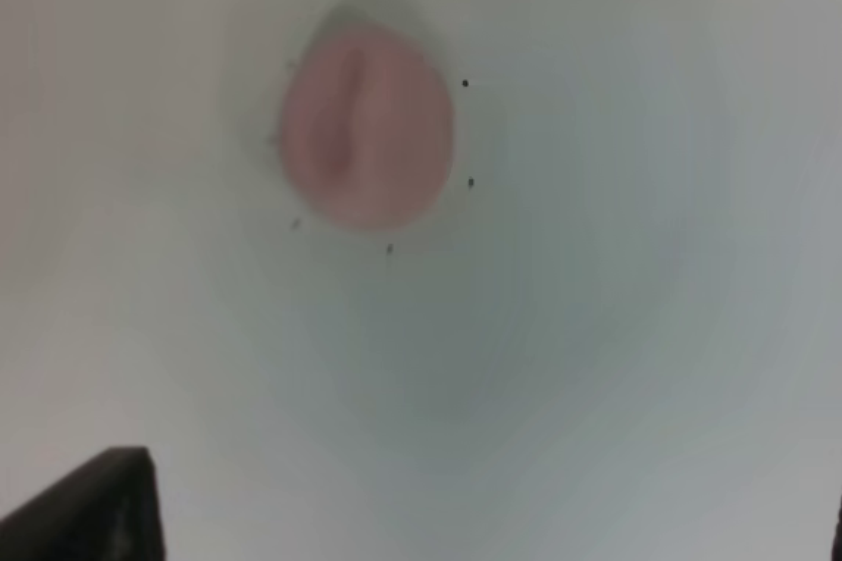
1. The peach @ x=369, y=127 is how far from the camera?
The depth is 32.1cm.
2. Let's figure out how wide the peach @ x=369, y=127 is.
Somewhere near 6.7cm.
